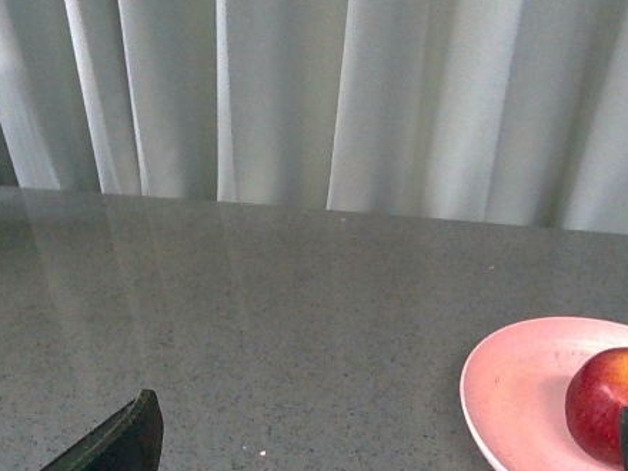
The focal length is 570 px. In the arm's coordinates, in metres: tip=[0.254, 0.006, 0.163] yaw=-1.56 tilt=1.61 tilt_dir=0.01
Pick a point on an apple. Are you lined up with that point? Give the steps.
Apple: pixel (620, 391)
Spot straight below the gripper: below the image
Offset right in the image ~ 0.181 m
Offset up in the image ~ 0.214 m
Image right, in the arm's axes = (cos(yaw), sin(yaw)) = (cos(-1.56), sin(-1.56)) = (0.011, -1.000)
Image up, in the arm's axes = (-sin(yaw), cos(yaw)) = (1.000, 0.011)
Move = offset right * image right + offset up * image up = 0.181 * (0.011, -1.000) + 0.214 * (1.000, 0.011) = (0.216, -0.179) m
Target = tip + move = (0.254, 0.006) + (0.216, -0.179) = (0.470, -0.173) m
Length of the move = sqrt(0.216**2 + (-0.179)**2) = 0.281 m
Lined up (within 0.02 m)? 0.281 >= 0.02, so no
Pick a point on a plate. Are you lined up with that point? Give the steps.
Plate: pixel (520, 401)
Spot straight below the gripper: below the image
Offset right in the image ~ 0.144 m
Offset up in the image ~ 0.275 m
Image right, in the arm's axes = (cos(yaw), sin(yaw)) = (cos(-1.56), sin(-1.56)) = (0.011, -1.000)
Image up, in the arm's axes = (-sin(yaw), cos(yaw)) = (1.000, 0.011)
Move = offset right * image right + offset up * image up = 0.144 * (0.011, -1.000) + 0.275 * (1.000, 0.011) = (0.277, -0.141) m
Target = tip + move = (0.254, 0.006) + (0.277, -0.141) = (0.531, -0.135) m
Length of the move = sqrt(0.277**2 + (-0.141)**2) = 0.311 m
Lined up (within 0.02 m)? 0.311 >= 0.02, so no
